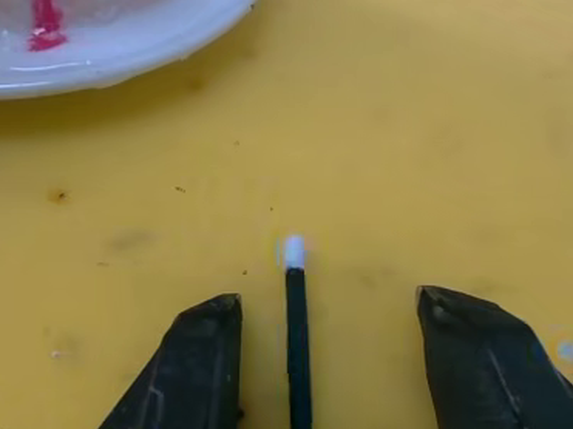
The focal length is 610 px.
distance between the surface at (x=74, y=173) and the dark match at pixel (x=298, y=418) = 0.068 m.
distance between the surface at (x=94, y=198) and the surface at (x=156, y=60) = 0.033 m.
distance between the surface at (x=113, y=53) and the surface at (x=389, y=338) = 0.082 m.
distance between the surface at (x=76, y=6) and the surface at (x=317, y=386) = 0.093 m.
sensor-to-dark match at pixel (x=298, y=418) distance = 0.091 m.
